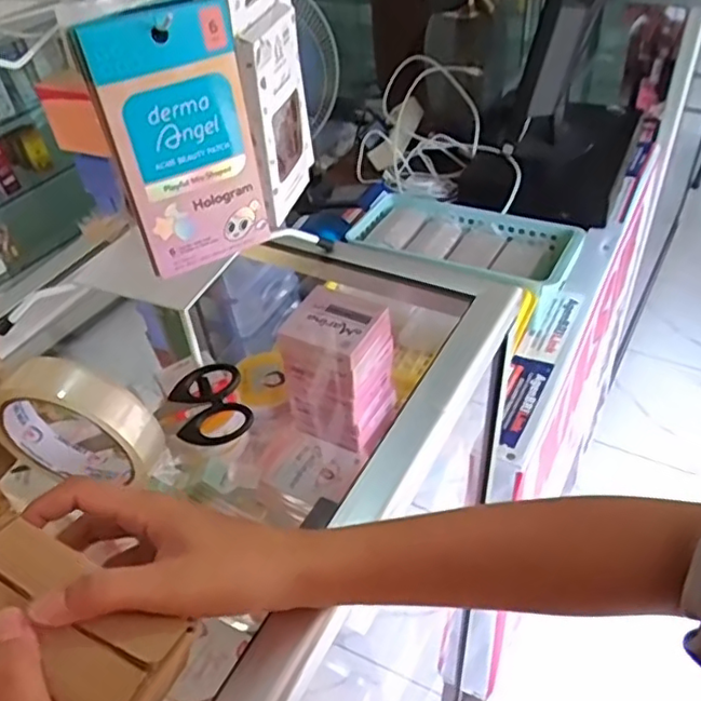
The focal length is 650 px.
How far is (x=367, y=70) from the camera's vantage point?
2.704 meters

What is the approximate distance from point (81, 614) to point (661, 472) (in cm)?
158.0

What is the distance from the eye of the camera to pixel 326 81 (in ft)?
5.274

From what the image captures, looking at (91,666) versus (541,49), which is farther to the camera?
(541,49)

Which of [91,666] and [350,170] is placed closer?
[91,666]

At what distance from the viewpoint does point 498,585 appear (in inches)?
13.34

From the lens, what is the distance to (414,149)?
1.160 meters

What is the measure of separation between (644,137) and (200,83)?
1013mm

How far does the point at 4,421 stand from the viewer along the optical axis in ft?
1.248

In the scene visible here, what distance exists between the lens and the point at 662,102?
1113 millimetres

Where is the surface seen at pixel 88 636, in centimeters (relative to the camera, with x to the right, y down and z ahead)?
(-11.0, 12.0, 26.9)

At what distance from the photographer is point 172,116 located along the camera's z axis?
372 mm

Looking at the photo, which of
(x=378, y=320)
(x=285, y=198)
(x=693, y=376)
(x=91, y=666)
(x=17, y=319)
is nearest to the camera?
(x=91, y=666)

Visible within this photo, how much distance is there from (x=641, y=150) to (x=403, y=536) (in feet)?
3.468

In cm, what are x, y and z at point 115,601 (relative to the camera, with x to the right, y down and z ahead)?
(-9.9, 10.6, 27.2)

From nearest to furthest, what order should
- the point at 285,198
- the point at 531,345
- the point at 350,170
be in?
the point at 285,198, the point at 531,345, the point at 350,170

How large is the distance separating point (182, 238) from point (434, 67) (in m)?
0.870

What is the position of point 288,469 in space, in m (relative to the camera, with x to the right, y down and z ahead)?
(-0.060, 0.117, 0.638)

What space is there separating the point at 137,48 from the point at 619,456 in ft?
5.020

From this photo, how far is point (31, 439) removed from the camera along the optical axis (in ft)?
1.301

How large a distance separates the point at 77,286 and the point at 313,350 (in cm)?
19.6

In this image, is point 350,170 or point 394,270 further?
point 350,170

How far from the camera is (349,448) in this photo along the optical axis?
64.1 cm
